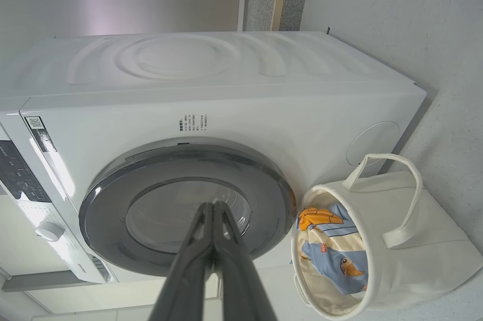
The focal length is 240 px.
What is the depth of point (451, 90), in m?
0.412
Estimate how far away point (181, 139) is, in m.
0.418
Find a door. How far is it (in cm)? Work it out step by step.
Location: (109, 203)
Edges: (80, 228), (289, 186)
Size in the image = sqrt((289 - 80)^2 + (228 - 186)^2) = 213 px
Physical size ≈ 44.4 cm
Distance from the camera = focal length * physical size / size in the image = 240 * 44.4 / 213 = 50.0 cm
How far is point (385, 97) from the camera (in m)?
0.422
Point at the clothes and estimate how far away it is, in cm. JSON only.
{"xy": [332, 252], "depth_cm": 46.3}
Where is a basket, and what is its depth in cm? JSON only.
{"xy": [420, 252], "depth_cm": 36.2}
